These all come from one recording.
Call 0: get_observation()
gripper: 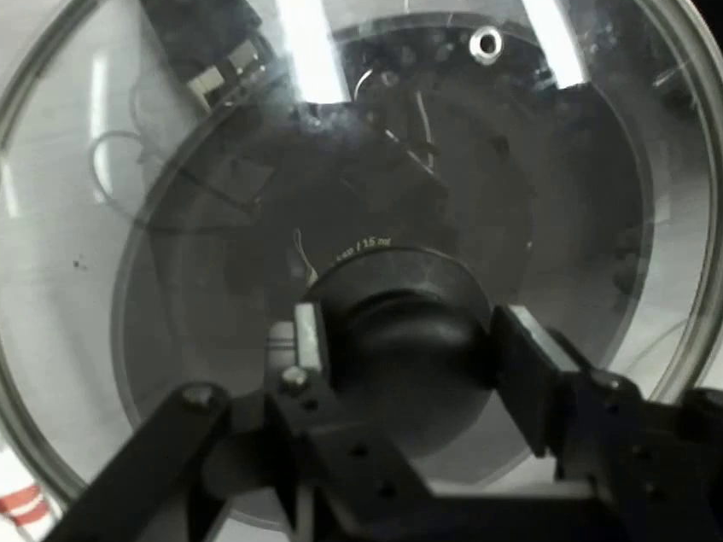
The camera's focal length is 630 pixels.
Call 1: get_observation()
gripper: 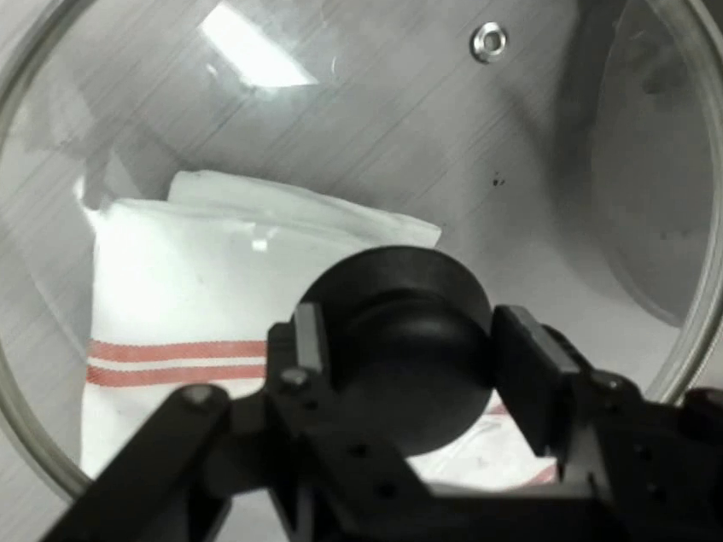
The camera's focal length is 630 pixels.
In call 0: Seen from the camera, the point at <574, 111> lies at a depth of 9.0 inches.
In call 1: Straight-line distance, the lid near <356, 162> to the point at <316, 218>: 1.4 inches.
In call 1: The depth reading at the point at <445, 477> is 16.9 inches.
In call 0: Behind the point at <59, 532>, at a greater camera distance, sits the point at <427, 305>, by 3.2 inches.
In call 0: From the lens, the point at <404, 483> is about 3.6 inches away.
